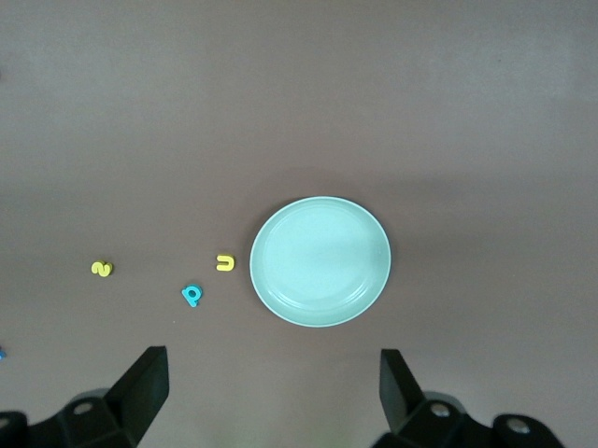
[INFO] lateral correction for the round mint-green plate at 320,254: right
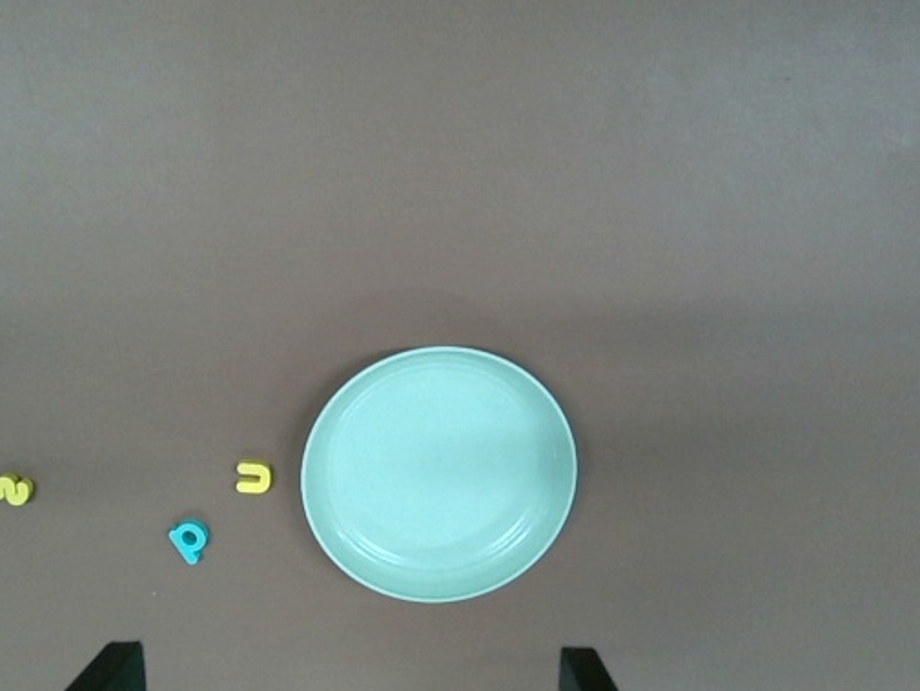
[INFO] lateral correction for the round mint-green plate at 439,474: right
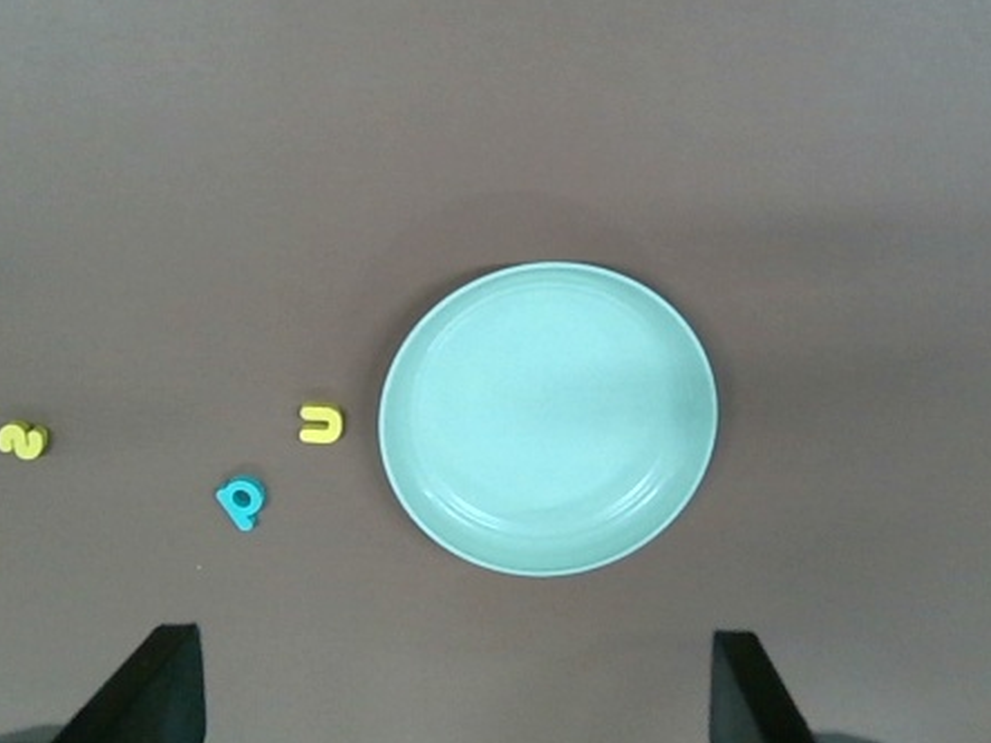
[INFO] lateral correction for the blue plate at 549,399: right
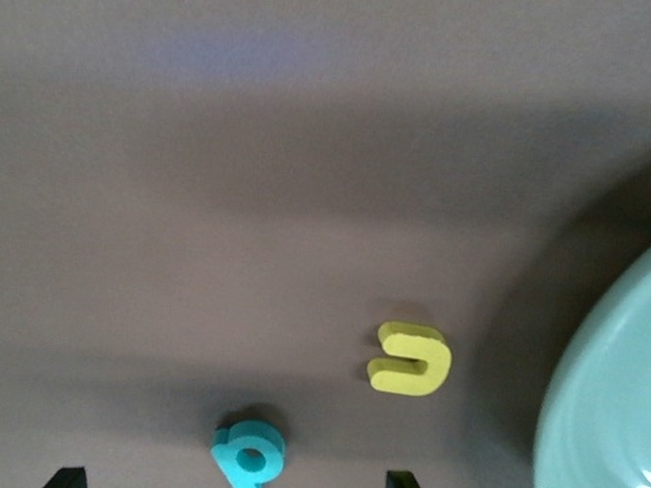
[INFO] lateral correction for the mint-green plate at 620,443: right
